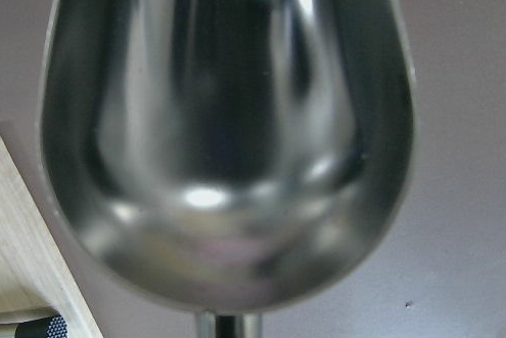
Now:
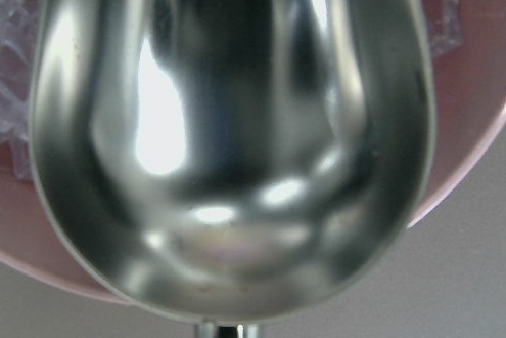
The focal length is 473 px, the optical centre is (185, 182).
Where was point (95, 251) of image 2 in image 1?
moved
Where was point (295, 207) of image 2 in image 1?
moved
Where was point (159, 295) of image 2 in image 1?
moved
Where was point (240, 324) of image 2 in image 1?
moved
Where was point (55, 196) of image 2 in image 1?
moved
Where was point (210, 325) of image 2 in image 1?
moved
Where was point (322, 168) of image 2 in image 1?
moved
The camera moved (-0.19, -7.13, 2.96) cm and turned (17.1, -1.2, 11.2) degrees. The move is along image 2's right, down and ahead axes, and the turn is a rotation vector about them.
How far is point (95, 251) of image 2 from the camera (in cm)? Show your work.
Match in image 1: it moved, so can't triangulate
Depth by eye ≈ 12.0 cm
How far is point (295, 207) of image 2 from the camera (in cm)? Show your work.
Match in image 1: it moved, so can't triangulate
Depth by eye ≈ 12.4 cm
